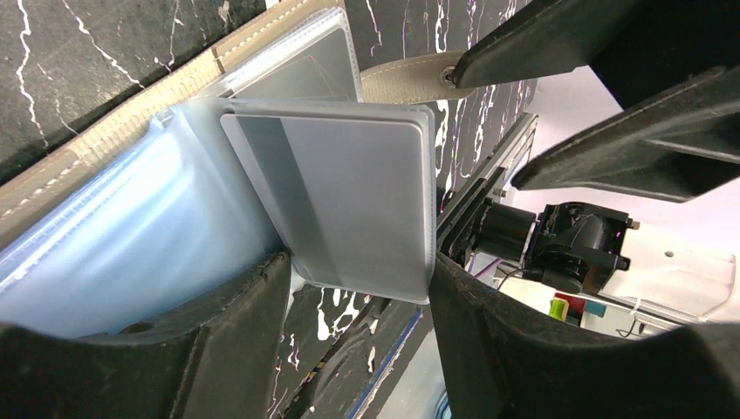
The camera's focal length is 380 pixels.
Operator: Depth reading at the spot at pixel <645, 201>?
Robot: 23.5 inches.
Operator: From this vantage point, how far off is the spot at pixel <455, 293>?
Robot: 4.1 inches.
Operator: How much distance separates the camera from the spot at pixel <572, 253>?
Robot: 14.1 inches.
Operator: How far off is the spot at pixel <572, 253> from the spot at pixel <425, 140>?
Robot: 13.1 inches.
